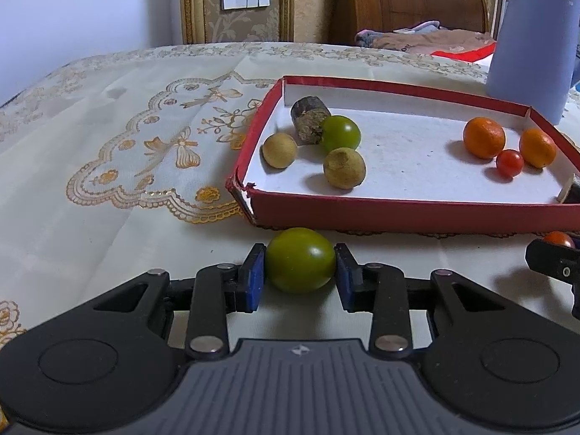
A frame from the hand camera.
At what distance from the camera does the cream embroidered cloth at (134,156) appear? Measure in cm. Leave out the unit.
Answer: 25.8
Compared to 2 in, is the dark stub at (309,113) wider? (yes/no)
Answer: No
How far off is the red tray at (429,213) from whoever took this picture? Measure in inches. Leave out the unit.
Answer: 6.9
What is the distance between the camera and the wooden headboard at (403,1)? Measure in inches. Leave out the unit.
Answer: 51.6
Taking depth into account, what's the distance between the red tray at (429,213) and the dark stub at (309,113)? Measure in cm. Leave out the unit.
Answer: 13.4
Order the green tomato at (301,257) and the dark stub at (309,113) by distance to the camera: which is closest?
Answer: green tomato
